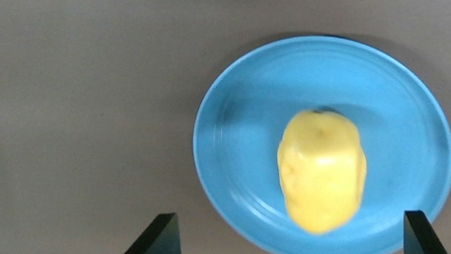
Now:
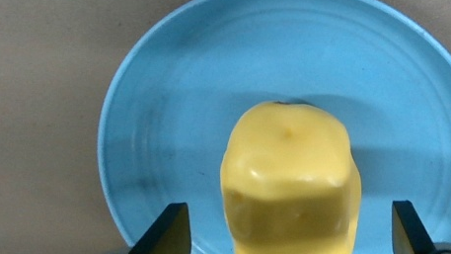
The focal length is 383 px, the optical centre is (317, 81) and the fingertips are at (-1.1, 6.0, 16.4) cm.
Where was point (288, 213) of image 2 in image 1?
[321, 180]
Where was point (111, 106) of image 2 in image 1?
[203, 111]
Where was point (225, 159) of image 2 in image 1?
[281, 146]
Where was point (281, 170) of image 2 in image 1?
[318, 154]
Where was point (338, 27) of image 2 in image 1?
[353, 61]
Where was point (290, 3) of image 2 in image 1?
[321, 47]
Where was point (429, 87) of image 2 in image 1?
[412, 101]
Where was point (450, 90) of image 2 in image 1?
[426, 105]
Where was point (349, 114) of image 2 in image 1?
[359, 116]
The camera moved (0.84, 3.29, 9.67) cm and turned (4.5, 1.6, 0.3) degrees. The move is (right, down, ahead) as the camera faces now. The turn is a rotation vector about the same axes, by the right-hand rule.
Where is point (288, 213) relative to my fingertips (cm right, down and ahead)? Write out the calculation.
In image 1: (321, 180)
Lens distortion: small
Corrected for the turn = (321, 180) rotated by (-4.5, -1.6, -0.3) degrees = (311, 213)
Shift in x = 311 - 288 = 23 px
Pixels from centre = 311 - 317 = -6 px
Depth = (focal length * move right - pixels from centre * move ahead) / shift = (383 * 0.84 - (-6) * 9.67) / 23 = (321.72 - (-58.02)) / 23 = 379.74 / 23 = 16.5 cm
Right of the camera = (x - centre x) * depth / focal length = (288 - 317) * 16.5 / 383 = -1.2 cm
Down from the camera = (y - centre y) * depth / focal length = (213 - 81) * 16.5 / 383 = 5.7 cm
Offset = (right, down, depth) - fingertips = (-1.2, 5.7, 16.5) - (-1.1, 6.0, 16.4) = (-0.1, -0.3, 0.1) cm
If I closed now, would that point be between the fingertips? yes
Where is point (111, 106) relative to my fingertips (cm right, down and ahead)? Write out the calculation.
In image 1: (203, 111)
Lens distortion: small
Corrected for the turn = (203, 111) rotated by (-4.5, -1.6, -0.3) degrees = (190, 143)
Shift in x = 190 - 111 = 79 px
Pixels from centre = 190 - 317 = -127 px
Depth = (focal length * move right - pixels from centre * move ahead) / shift = (383 * 0.84 - (-127) * 9.67) / 79 = (321.72 - (-1228.09)) / 79 = 1549.81 / 79 = 19.6 cm
Right of the camera ≈ -10.7 cm
Down from the camera ≈ 1.3 cm
Offset = (right, down, depth) - fingertips = (-10.7, 1.3, 19.6) - (-1.1, 6.0, 16.4) = (-9.6, -4.7, 3.2) cm
If I closed now, would that point be between the fingertips? no
